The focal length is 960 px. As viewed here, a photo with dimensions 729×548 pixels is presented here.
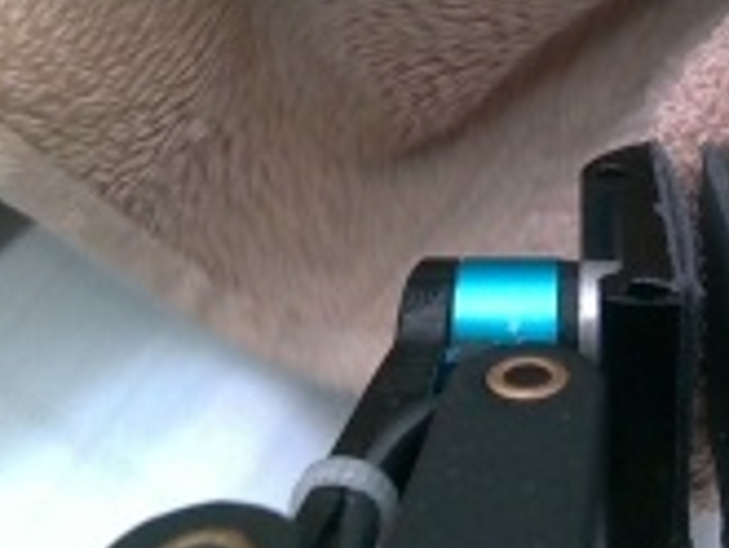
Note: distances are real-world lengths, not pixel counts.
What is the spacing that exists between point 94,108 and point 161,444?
52mm

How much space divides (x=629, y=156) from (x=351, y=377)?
0.048 meters

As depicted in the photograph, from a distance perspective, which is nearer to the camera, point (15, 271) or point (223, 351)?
point (223, 351)

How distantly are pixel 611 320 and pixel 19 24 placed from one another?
84 mm

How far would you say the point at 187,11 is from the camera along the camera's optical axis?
0.143m

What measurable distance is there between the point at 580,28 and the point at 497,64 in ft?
0.068

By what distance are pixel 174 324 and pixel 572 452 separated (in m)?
0.099

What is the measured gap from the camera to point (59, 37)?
13.2cm

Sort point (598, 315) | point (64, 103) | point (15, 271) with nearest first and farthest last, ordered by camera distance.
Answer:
point (598, 315) → point (64, 103) → point (15, 271)

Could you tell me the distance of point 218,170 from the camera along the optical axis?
138mm

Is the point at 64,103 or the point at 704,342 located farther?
the point at 64,103

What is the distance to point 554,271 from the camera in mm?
84

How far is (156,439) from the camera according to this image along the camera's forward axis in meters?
0.152

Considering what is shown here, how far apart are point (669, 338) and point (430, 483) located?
26 mm

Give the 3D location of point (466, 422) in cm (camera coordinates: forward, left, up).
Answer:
(6.8, -0.7, -1.0)

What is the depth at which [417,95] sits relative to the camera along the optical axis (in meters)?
0.147

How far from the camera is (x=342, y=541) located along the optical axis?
65mm

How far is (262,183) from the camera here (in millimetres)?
143

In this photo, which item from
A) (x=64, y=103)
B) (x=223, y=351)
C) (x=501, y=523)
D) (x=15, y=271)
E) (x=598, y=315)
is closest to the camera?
(x=501, y=523)

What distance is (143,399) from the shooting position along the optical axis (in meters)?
0.155

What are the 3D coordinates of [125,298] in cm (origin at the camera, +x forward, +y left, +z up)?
(16.3, 3.6, -0.3)

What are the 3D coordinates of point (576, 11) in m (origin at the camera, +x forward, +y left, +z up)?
(0.147, -0.033, 0.042)

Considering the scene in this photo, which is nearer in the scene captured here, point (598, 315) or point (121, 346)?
point (598, 315)
